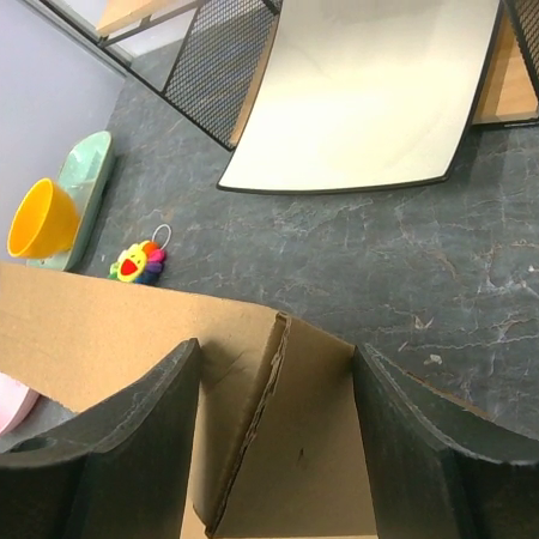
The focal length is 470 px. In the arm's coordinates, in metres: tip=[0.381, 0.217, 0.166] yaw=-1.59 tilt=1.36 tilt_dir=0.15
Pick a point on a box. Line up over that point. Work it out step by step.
Box: pixel (279, 494)
Spot straight below the gripper: (280, 353)
Error right in the image ~ 0.000 m
Error up in the image ~ -0.041 m
Image right, in the arm's axes = (cos(yaw), sin(yaw)) = (cos(-1.59), sin(-1.59)) = (-0.019, -1.000)
Image up, in the arm's axes = (-sin(yaw), cos(yaw)) = (1.000, -0.019)
Move = error right * image right + error up * image up = 0.000 * (-0.019, -1.000) + (-0.041) * (1.000, -0.019) = (-0.041, 0.001) m
Target = tip + move = (0.381, 0.217) + (-0.041, 0.001) = (0.340, 0.218) m
Distance to move = sqrt((-0.041)**2 + 0.001**2) = 0.041 m
Lined up before the move (within 0.02 m)? 0.041 >= 0.02, so no
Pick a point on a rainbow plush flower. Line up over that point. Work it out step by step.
Rainbow plush flower: pixel (140, 262)
Spot straight below the gripper: (280, 353)
Error right in the image ~ -0.298 m
Error up in the image ~ 0.189 m
Image right, in the arm's axes = (cos(yaw), sin(yaw)) = (cos(-1.59), sin(-1.59)) = (-0.019, -1.000)
Image up, in the arm's axes = (-sin(yaw), cos(yaw)) = (1.000, -0.019)
Move = error right * image right + error up * image up = -0.298 * (-0.019, -1.000) + 0.189 * (1.000, -0.019) = (0.195, 0.294) m
Target = tip + move = (0.381, 0.217) + (0.195, 0.294) = (0.576, 0.511) m
Distance to move = sqrt(0.195**2 + 0.294**2) = 0.353 m
Lined up before the move (within 0.02 m)? 0.353 >= 0.02, so no
